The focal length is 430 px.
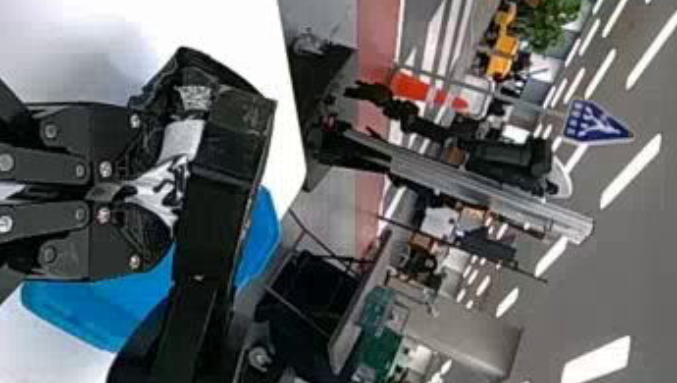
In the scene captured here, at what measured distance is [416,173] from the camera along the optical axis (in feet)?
6.320

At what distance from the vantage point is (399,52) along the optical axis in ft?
12.918

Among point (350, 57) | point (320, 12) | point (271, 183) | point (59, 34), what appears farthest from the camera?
point (320, 12)

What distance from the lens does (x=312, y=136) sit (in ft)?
6.335

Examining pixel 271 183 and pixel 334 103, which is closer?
pixel 271 183

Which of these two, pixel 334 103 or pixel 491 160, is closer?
pixel 491 160

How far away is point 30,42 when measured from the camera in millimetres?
289

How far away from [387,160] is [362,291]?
826 mm

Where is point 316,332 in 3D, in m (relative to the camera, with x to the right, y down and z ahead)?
(-0.140, 0.899, 2.691)

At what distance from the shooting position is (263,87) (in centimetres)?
60.2

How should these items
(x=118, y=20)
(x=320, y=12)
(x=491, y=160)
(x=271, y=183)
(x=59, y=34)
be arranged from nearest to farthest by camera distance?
(x=59, y=34)
(x=118, y=20)
(x=271, y=183)
(x=491, y=160)
(x=320, y=12)

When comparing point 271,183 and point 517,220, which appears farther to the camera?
point 517,220

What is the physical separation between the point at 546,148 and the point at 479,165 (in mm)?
261

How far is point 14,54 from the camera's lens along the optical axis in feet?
0.928

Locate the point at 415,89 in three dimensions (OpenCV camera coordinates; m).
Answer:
(0.710, -0.956, 4.001)

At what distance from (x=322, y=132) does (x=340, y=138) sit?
0.089 m

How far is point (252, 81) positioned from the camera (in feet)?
1.881

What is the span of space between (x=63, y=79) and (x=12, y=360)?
26.1cm

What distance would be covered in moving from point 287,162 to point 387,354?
2761mm

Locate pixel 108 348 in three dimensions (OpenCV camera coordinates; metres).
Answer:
(-0.218, 0.149, 0.392)

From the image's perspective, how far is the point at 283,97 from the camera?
2.194 ft

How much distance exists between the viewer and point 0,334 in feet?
1.154

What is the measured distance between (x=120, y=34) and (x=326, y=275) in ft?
8.744
